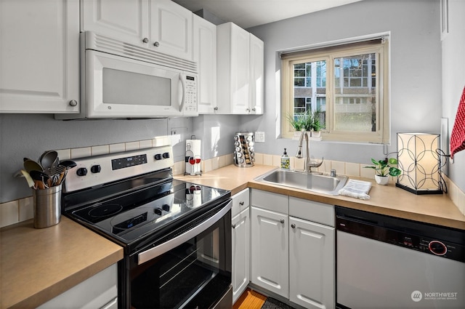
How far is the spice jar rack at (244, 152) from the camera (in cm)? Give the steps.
Opposite edges: (244, 132), (244, 167)
Real span ≈ 35.2 cm
Span in the image = 167 − 132 = 35 px
Focal length ≈ 250 px
Distance = focal length × real span ÷ span in the image = 250 × 35.2 ÷ 35 = 251.4 cm
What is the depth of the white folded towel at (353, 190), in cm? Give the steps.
Opposite edges: (338, 191), (370, 197)
Real span ≈ 21.2 cm
Span in the image = √((370 − 338)² + (197 − 191)²) = 33 px
Distance = focal length × real span ÷ span in the image = 250 × 21.2 ÷ 33 = 160.6 cm
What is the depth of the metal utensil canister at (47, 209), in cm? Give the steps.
Opposite edges: (47, 187), (47, 227)
Real span ≈ 18.4 cm
Span in the image = 227 − 187 = 40 px
Distance = focal length × real span ÷ span in the image = 250 × 18.4 ÷ 40 = 115.0 cm
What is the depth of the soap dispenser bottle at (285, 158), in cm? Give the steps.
Opposite edges: (285, 148), (285, 169)
Real span ≈ 19.9 cm
Span in the image = 169 − 148 = 21 px
Distance = focal length × real span ÷ span in the image = 250 × 19.9 ÷ 21 = 236.9 cm
